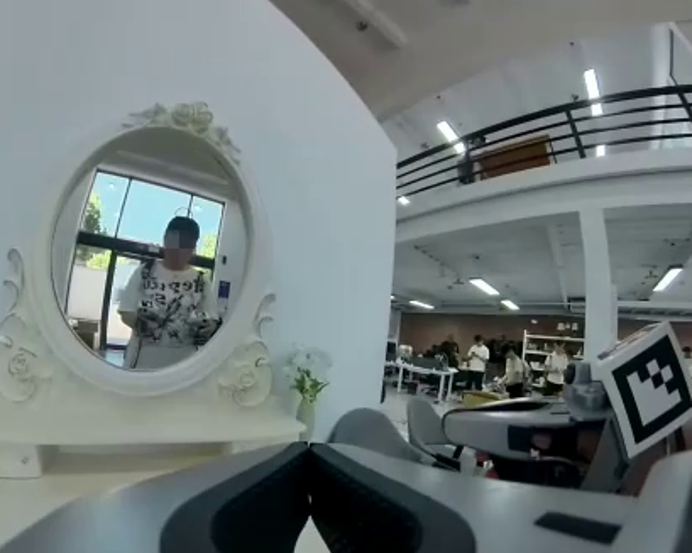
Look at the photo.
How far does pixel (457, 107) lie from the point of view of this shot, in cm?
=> 413.1 cm.
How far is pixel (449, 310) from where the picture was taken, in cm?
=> 564.3 cm.
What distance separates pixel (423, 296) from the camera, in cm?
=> 523.9 cm.
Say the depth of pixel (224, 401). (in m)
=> 0.530 m.
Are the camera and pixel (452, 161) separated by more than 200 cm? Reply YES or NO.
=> YES.
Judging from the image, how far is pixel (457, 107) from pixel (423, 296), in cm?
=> 359.6 cm.
